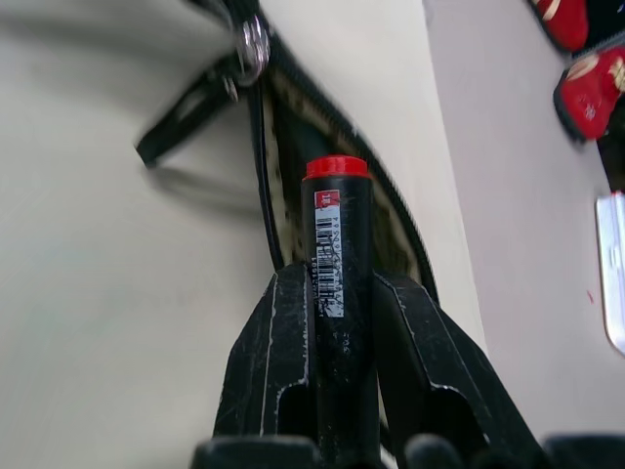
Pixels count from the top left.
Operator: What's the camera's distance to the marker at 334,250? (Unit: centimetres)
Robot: 9.1 cm.
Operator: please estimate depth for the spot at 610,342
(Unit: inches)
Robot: 17.0 in.
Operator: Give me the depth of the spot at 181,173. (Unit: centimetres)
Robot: 18.3 cm.
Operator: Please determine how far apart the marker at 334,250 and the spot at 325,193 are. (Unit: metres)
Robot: 0.014 m.
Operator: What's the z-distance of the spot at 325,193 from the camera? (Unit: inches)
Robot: 3.7 in.
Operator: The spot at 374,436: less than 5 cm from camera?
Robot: No.
